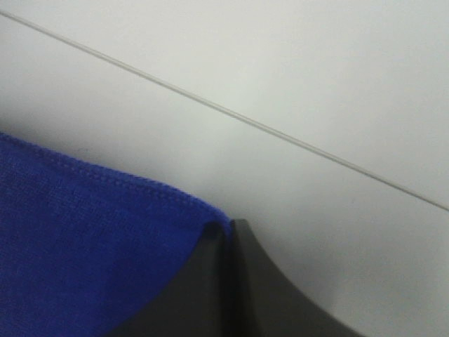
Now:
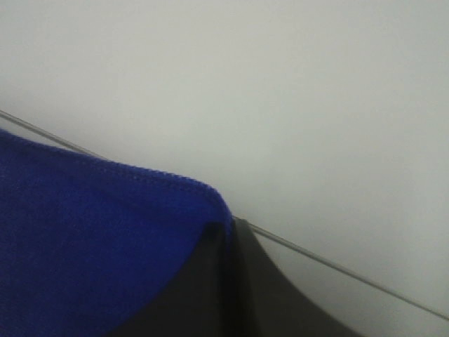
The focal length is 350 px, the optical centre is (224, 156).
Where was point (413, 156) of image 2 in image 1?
out of view
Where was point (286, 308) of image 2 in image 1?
on the gripper
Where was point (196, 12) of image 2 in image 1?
out of view
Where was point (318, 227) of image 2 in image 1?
[375, 154]
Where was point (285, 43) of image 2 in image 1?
out of view
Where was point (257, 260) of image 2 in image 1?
on the gripper
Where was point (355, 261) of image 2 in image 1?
[408, 184]
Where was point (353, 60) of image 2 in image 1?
out of view
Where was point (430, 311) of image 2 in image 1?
out of view
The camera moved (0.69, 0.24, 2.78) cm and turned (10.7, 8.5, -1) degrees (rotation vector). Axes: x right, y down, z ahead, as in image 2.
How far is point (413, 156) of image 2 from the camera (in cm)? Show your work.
In image 1: out of view, so can't triangulate
Estimated depth ≈ 23.2 cm
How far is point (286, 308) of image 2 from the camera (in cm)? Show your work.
In image 1: it moves with the camera, so can't triangulate
Estimated depth ≈ 6.9 cm
